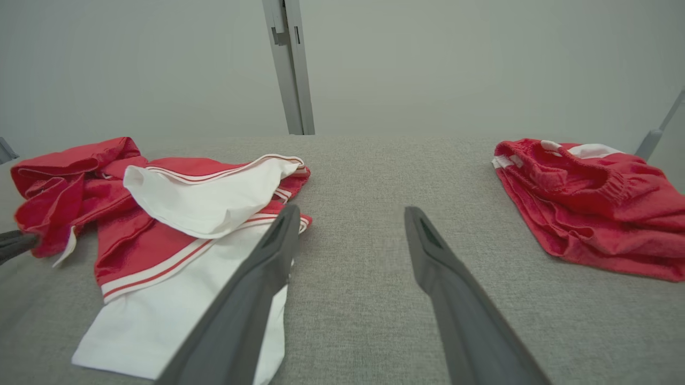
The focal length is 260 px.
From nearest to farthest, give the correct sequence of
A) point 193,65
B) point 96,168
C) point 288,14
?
1. point 96,168
2. point 288,14
3. point 193,65

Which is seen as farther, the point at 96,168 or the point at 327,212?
the point at 96,168

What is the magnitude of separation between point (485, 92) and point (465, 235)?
572 millimetres

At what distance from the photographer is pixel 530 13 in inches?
21.87

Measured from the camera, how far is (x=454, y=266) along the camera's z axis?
7.6 cm

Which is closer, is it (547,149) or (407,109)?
(547,149)

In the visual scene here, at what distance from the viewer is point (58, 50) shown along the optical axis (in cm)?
64.4

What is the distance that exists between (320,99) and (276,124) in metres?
0.142

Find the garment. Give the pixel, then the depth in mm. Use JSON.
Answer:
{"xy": [203, 198], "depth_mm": 237}

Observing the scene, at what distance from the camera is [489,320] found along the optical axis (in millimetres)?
61

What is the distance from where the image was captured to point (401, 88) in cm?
66.1

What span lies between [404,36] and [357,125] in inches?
9.37

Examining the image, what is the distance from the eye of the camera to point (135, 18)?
60.0 centimetres

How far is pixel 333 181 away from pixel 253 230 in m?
0.124

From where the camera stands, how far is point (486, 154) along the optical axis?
0.342m

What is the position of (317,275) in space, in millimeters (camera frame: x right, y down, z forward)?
(-18, 65, 201)

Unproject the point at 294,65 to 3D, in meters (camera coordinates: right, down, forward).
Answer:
(-0.114, -0.308, 0.648)

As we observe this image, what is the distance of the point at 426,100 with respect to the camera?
673mm
